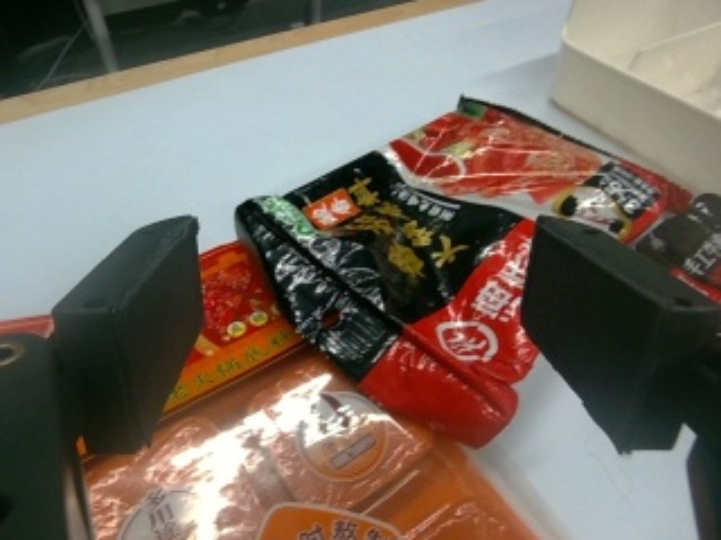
Please tell me whether the spot at pixel (116, 37) or the spot at pixel (107, 66) is farther from the camera. Return JSON.
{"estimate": "spot at pixel (116, 37)"}

Which one is more in the foreground, the spot at pixel (325, 127) or the spot at pixel (440, 160)? Return JSON.
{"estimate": "spot at pixel (440, 160)"}

I want to know how far the spot at pixel (665, 28) is from the camera. [centimetres] Return JSON.
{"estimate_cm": 41.6}

the depth at the spot at pixel (386, 115)? [centimetres] Return JSON.
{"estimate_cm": 37.6}

How far away does the spot at pixel (514, 185) sit from the point where this was shot? [centimetres] Return JSON.
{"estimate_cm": 27.1}

If you measured straight from the spot at pixel (116, 37) to the spot at pixel (325, 127) with a ruler, what would you get? [centimetres] Return JSON.
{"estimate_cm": 193.6}

I'd like to know the distance between the spot at pixel (440, 160) and the spot at pixel (665, 28). [centimetres] Return JSON.
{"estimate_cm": 27.7}

